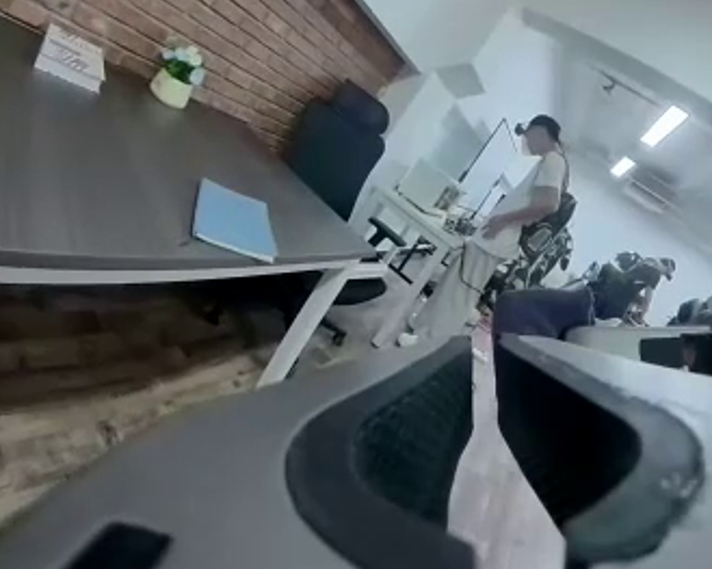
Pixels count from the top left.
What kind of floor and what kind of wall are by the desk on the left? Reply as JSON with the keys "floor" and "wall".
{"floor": "wood-look planks", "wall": "brick"}
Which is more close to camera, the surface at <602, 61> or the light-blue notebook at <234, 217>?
The light-blue notebook at <234, 217>.
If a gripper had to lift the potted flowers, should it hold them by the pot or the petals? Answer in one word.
Pot
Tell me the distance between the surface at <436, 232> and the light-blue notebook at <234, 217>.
Approximately 1.27 m.
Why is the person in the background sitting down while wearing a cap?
The person in the cap is actually standing, not sitting.
